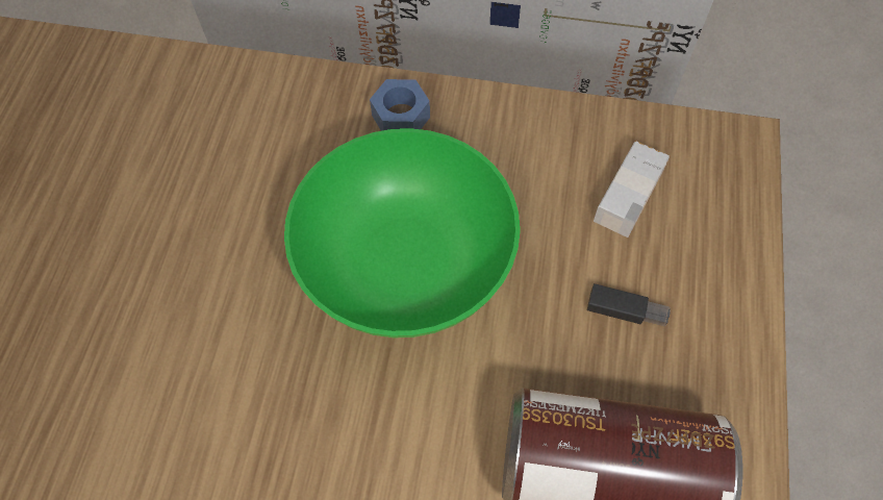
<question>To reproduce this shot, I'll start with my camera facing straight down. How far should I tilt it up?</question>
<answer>27 degrees</answer>
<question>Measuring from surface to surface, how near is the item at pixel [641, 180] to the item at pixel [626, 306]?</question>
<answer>0.046 m</answer>
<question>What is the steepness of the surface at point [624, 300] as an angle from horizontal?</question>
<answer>0 degrees</answer>
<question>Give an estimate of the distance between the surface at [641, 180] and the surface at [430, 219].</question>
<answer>0.149 m</answer>
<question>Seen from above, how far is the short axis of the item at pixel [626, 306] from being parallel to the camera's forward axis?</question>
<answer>16 degrees</answer>
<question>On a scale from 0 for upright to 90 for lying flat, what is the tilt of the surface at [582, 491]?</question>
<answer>44 degrees</answer>
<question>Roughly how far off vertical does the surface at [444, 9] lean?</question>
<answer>0 degrees</answer>
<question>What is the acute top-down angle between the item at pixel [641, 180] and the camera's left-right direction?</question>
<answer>60 degrees</answer>
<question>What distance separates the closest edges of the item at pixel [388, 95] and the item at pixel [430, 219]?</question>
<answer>0.033 m</answer>
